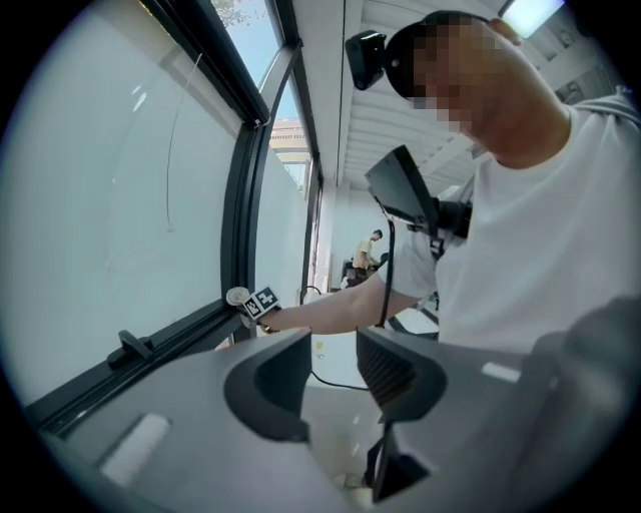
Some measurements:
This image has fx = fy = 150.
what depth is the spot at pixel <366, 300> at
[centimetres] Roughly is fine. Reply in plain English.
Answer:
In this image, the depth of the spot at pixel <366, 300> is roughly 33 cm.
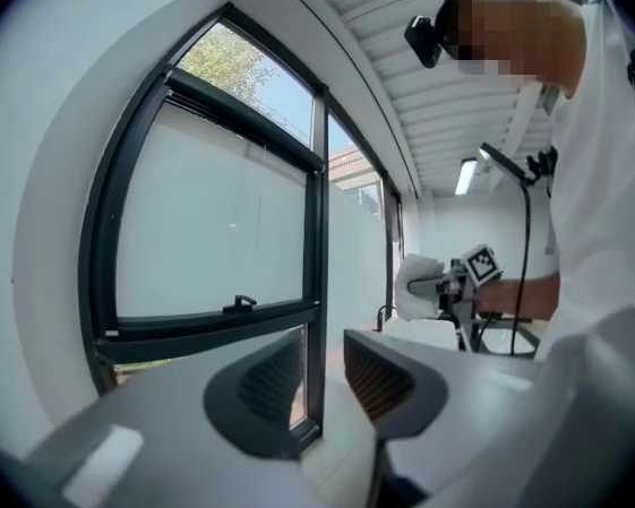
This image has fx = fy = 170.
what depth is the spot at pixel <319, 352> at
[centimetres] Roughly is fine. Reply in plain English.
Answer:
In this image, the depth of the spot at pixel <319, 352> is roughly 72 cm.
